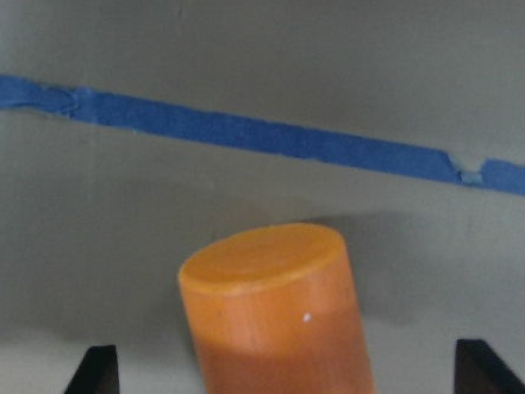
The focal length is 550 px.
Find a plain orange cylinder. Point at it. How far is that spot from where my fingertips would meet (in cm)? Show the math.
Where the fingertips would meet: at (281, 355), depth ≈ 16.0 cm
Plain orange cylinder: at (268, 293), depth ≈ 13.4 cm
Ahead = object depth - fingertip depth = 13.4 - 16.0 = -2.6 cm
Right of the fingertips ≈ -0.5 cm
Down from the fingertips ≈ -2.5 cm
Total distance = sqrt(ahead^2 + right^2 + down^2) = sqrt((-2.6)^2 + (-0.5)^2 + (-2.5)^2) = 3.6 cm
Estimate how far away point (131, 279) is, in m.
0.169
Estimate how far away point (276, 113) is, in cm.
16.8
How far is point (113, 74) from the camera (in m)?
0.161
